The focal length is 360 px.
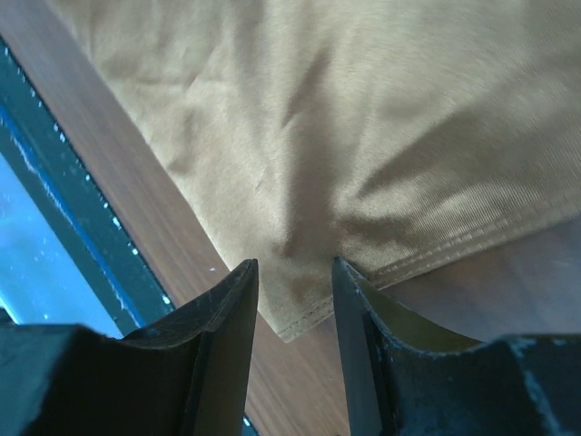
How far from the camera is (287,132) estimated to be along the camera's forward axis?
0.135 metres

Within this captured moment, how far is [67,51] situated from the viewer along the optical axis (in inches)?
7.78

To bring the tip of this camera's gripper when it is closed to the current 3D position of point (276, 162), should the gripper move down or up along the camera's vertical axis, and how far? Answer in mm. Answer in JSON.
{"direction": "up", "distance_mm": 43}

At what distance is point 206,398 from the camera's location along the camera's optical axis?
0.067 metres

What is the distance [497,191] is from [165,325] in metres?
0.098

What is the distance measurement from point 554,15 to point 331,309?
13.0cm

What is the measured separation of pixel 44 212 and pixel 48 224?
15 millimetres

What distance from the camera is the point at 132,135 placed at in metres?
0.198

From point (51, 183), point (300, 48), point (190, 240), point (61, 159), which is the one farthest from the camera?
point (51, 183)

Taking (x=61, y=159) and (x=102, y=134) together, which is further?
(x=61, y=159)

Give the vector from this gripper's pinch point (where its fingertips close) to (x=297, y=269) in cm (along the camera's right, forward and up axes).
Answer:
(0.1, 1.4, -0.3)

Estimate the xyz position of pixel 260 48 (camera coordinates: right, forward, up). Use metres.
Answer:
(-0.013, 0.126, 0.062)

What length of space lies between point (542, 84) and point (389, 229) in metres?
0.062

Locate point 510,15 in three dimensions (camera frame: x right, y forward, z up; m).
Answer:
(0.052, 0.086, 0.051)

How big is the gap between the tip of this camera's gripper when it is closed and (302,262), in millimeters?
12

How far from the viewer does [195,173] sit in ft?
0.580

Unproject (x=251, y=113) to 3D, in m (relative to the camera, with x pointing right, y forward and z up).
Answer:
(-0.019, 0.142, 0.044)

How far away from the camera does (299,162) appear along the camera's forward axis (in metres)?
0.138

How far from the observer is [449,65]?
0.319 feet

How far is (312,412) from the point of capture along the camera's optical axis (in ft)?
0.717

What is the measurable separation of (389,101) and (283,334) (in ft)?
0.430

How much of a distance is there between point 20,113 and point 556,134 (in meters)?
0.325

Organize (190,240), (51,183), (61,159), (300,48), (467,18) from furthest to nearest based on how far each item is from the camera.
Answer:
(51,183)
(61,159)
(190,240)
(300,48)
(467,18)

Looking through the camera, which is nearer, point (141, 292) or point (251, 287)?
point (251, 287)

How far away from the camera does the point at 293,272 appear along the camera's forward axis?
0.544 feet

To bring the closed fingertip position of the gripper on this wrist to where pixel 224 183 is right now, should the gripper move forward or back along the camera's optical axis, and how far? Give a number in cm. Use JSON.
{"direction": "forward", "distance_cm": 1.9}
